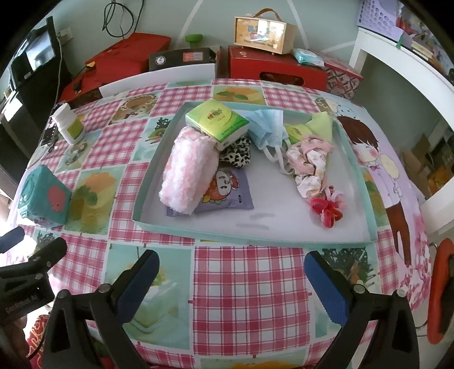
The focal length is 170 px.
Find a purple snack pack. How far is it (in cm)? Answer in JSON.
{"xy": [227, 190], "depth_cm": 19.7}
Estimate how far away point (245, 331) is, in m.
0.139
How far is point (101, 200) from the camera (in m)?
0.213
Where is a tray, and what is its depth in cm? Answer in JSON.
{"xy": [281, 219], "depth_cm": 20.0}
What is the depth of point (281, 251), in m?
0.184
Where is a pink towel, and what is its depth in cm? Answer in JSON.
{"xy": [193, 162], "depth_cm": 14.8}
